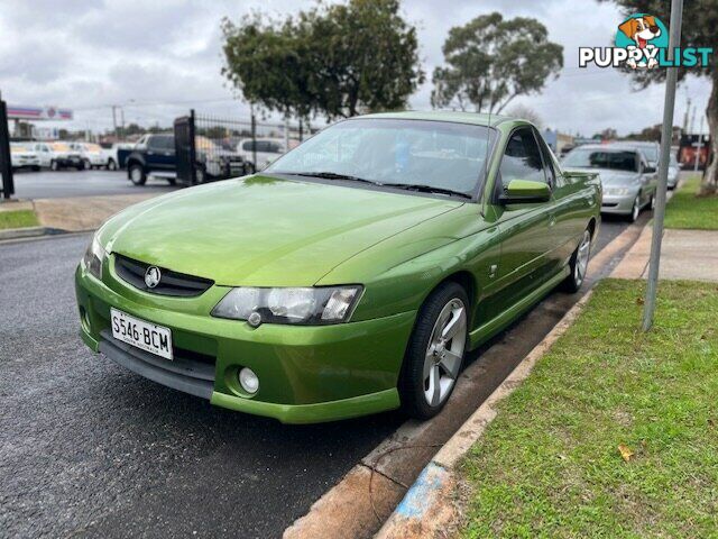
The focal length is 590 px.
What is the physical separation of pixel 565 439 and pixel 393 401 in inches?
31.7

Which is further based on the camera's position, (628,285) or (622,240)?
(622,240)

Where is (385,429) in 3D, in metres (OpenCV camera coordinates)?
(0.13, 0.81, 2.99)

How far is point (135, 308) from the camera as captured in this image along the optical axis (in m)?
2.62

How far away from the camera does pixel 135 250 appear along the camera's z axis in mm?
2766

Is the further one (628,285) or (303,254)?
(628,285)

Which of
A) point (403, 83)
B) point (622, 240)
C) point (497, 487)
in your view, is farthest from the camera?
point (403, 83)

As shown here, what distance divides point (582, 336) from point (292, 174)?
2272 mm

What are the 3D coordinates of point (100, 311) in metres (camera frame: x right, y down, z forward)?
(-1.24, 0.20, 2.84)

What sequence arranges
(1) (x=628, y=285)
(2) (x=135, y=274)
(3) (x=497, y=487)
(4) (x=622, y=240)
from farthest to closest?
(4) (x=622, y=240), (1) (x=628, y=285), (2) (x=135, y=274), (3) (x=497, y=487)

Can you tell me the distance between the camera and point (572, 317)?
4.57m

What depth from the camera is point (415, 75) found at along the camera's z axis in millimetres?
23422

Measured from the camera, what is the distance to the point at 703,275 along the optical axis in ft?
19.8

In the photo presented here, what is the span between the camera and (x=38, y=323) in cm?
437

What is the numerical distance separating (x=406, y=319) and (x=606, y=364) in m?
1.63

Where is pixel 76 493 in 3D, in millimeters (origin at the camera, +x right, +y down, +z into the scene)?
(-1124, 892, 2359)

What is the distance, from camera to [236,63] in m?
23.3

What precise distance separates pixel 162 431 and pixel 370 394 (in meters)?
1.06

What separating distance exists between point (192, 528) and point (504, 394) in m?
1.69

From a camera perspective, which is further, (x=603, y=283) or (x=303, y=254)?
(x=603, y=283)

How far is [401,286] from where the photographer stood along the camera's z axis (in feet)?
8.44

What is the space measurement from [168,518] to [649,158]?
16.9 metres

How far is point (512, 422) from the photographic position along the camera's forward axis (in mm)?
2812
